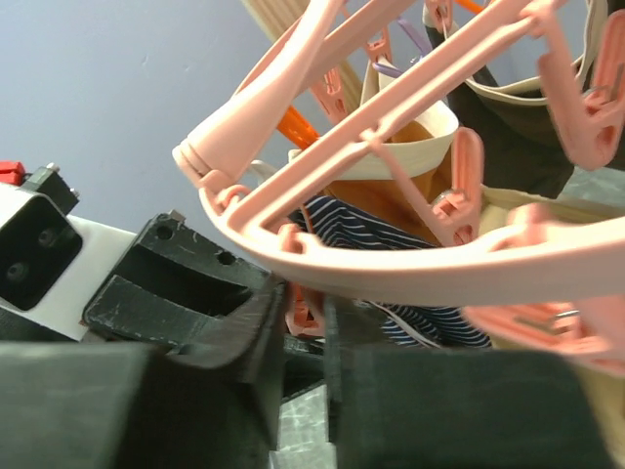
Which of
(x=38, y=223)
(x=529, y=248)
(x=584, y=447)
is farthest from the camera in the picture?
(x=38, y=223)

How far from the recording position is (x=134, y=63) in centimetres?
49.0

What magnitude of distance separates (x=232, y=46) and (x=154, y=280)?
17.21 inches

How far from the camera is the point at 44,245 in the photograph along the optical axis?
0.17 metres

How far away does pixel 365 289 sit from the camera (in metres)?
0.10

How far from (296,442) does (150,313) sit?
47.9cm

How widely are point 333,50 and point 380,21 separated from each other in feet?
0.08

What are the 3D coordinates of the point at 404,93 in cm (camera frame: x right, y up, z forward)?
(2.9, 4.7, 13.0)

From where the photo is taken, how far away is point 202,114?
0.55 metres

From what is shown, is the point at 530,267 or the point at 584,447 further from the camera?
the point at 530,267

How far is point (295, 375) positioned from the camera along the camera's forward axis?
0.571 ft

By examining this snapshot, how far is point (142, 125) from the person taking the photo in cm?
52.6

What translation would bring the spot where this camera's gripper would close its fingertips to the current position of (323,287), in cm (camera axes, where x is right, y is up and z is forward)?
(0.6, 0.2, -3.4)

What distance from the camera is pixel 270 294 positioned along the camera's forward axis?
11.4cm

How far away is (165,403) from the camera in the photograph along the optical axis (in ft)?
0.13

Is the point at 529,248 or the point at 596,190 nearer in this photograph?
the point at 529,248

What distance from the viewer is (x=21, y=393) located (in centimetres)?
3.1

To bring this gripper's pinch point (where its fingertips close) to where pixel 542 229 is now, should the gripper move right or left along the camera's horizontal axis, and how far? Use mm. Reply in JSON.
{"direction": "right", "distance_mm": 52}

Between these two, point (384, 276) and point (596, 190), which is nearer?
point (384, 276)

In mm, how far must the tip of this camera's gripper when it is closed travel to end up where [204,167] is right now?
73

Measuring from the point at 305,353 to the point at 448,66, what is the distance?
12.1 centimetres

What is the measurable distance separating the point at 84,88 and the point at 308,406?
0.54m

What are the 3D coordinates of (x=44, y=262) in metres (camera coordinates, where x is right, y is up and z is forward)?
(-0.124, -0.014, 0.171)

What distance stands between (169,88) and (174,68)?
0.087ft

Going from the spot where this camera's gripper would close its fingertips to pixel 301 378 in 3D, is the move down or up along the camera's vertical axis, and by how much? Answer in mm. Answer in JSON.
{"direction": "down", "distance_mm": 48}

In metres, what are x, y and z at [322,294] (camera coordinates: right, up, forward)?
(0.001, -0.020, 0.125)

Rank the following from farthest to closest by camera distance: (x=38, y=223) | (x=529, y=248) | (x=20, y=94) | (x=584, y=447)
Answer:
(x=20, y=94), (x=38, y=223), (x=529, y=248), (x=584, y=447)
